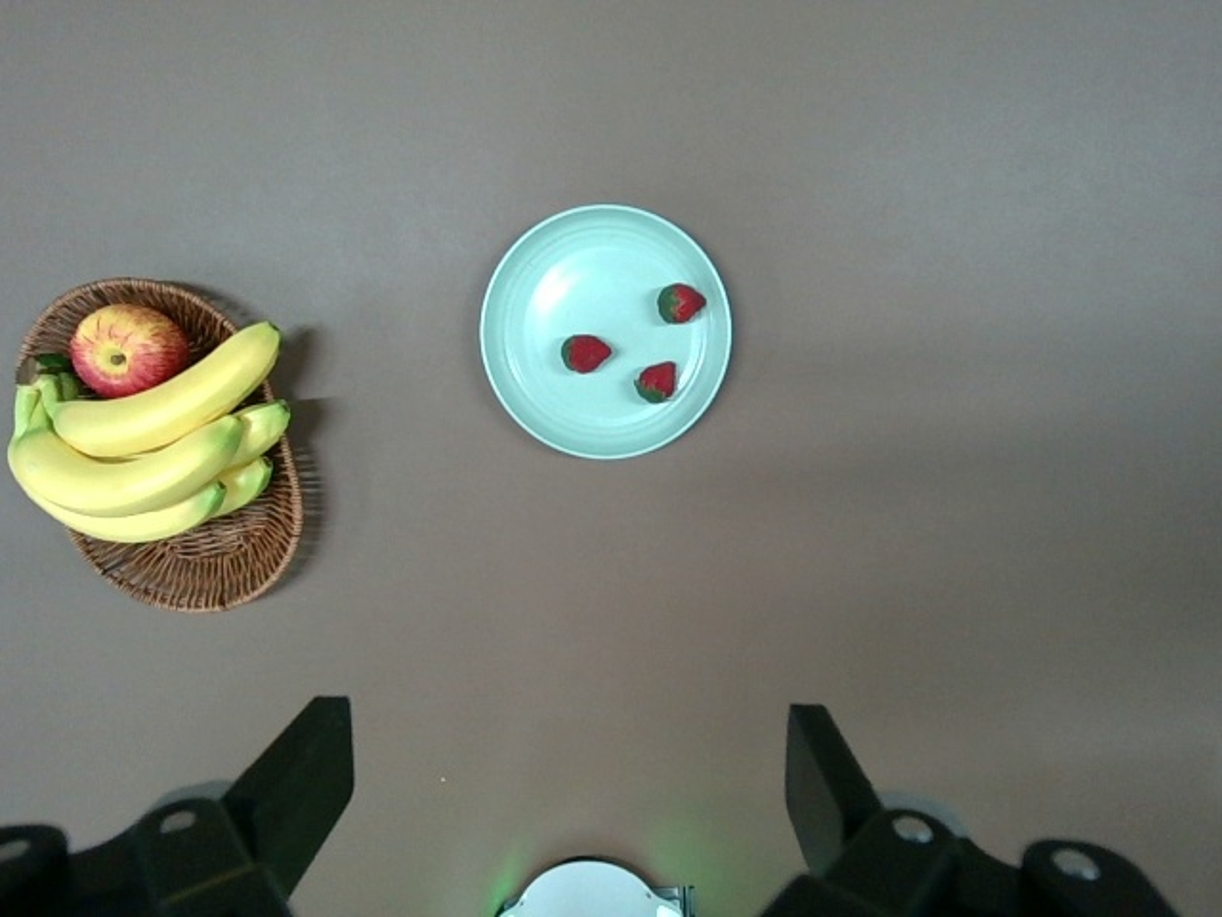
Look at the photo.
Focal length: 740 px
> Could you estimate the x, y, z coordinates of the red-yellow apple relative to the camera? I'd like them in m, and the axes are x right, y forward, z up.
[-0.361, 0.540, 0.087]
